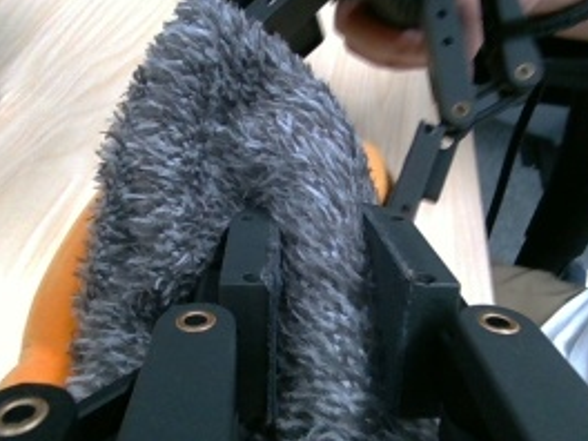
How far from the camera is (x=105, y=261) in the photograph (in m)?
0.090

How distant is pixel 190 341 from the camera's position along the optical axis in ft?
0.209

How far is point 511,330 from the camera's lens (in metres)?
0.070

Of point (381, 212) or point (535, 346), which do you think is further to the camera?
point (381, 212)

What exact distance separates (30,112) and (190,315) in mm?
265

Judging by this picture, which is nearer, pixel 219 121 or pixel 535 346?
pixel 535 346

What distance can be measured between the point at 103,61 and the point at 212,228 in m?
0.280

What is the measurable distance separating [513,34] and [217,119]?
0.374ft

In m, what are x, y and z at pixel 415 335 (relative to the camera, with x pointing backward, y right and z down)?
(-0.076, 0.019, 0.018)

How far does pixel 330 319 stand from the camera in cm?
8.4

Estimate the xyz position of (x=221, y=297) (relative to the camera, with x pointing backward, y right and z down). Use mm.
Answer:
(-73, -11, 12)

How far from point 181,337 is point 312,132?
47 millimetres

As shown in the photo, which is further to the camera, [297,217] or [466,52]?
[466,52]

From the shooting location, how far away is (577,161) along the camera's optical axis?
17.87 inches

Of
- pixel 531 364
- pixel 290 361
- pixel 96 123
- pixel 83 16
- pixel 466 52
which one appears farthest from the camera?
pixel 83 16

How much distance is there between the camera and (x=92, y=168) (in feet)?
0.854

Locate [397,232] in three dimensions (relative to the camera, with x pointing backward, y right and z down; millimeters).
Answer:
(-91, 19, 2)

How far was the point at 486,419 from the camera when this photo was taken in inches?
2.35

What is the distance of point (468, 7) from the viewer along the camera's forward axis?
0.167m

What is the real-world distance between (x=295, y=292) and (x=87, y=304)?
4.0cm

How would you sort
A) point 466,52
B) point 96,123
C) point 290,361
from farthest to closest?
point 96,123
point 466,52
point 290,361

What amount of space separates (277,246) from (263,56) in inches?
1.47

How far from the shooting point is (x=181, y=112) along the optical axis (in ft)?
0.294
